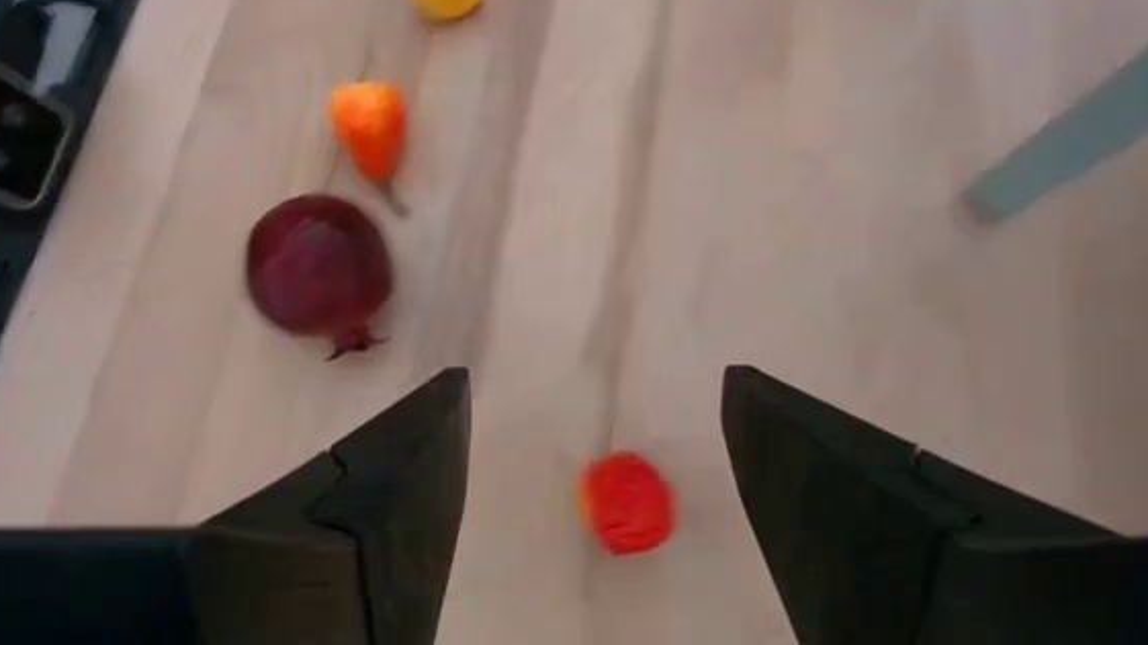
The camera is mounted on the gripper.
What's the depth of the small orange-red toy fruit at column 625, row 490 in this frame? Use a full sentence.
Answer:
Seen from the camera, the small orange-red toy fruit at column 625, row 490 lies at a depth of 19.2 cm.
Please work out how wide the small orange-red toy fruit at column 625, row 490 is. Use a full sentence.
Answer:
The true width of the small orange-red toy fruit at column 625, row 490 is 2.5 cm.
